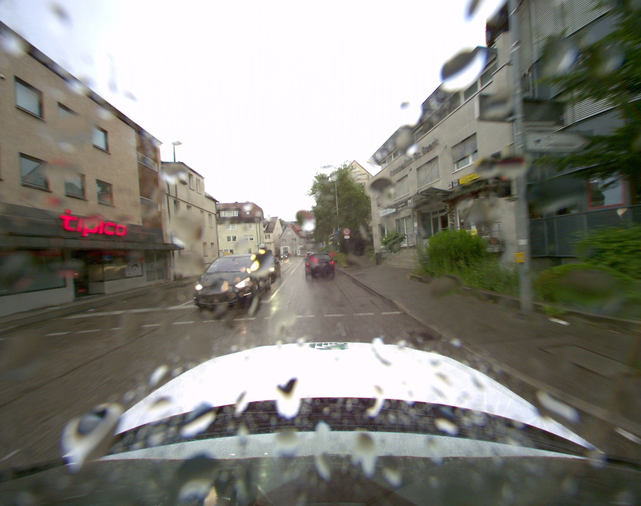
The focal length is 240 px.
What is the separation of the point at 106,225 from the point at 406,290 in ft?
41.5

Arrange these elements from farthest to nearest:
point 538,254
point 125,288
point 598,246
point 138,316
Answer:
1. point 125,288
2. point 538,254
3. point 138,316
4. point 598,246

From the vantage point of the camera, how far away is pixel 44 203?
9084 mm

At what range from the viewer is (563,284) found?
4.98 meters

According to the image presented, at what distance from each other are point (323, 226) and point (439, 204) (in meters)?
18.5

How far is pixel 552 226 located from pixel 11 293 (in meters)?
20.5

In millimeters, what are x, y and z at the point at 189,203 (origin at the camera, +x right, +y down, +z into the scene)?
(-11429, -4039, 20249)

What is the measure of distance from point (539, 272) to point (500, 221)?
6.60 m

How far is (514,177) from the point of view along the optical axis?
472 centimetres

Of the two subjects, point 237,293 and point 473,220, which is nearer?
point 237,293

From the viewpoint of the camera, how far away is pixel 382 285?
923 centimetres

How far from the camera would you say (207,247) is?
23191 mm

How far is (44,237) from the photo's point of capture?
26.3 feet

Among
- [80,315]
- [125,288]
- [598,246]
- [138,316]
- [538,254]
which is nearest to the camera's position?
[598,246]

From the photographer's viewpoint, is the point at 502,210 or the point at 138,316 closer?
the point at 138,316

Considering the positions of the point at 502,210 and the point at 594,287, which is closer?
the point at 594,287

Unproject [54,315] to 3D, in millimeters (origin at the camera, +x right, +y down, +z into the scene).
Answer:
(-8663, 2005, 7670)

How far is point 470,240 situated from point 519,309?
179 inches

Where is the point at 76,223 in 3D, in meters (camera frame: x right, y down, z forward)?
(-9.62, -1.08, 9.29)

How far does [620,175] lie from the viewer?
5579 mm

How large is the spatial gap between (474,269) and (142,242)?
15243mm

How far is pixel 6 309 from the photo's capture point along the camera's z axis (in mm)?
7683

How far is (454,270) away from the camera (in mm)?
7864
